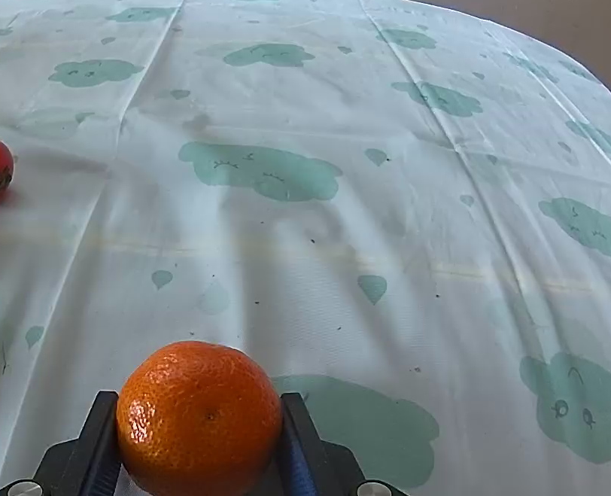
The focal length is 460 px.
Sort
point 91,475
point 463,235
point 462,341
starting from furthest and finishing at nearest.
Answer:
1. point 463,235
2. point 462,341
3. point 91,475

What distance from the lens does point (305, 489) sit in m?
0.082

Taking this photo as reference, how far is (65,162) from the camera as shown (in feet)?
0.635

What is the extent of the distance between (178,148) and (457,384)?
15.8 cm

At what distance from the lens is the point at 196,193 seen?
0.188 meters

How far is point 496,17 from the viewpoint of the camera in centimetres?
69.8

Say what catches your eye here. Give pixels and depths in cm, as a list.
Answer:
- orange mandarin (198,424): 9.0 cm

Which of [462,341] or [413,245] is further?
[413,245]

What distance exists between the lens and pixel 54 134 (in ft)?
0.686

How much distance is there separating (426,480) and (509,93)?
0.321 meters

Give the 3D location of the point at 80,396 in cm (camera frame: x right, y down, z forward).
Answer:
(-6.5, 4.3, 11.8)

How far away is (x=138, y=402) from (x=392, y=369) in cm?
8.4

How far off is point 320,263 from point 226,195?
50 mm

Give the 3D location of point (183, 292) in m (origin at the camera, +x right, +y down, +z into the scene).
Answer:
(-0.041, 0.015, 0.152)

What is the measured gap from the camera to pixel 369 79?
300 millimetres

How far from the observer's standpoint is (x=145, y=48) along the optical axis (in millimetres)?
298

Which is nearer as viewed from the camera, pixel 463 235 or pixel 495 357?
pixel 495 357

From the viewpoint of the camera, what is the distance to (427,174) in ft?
0.743
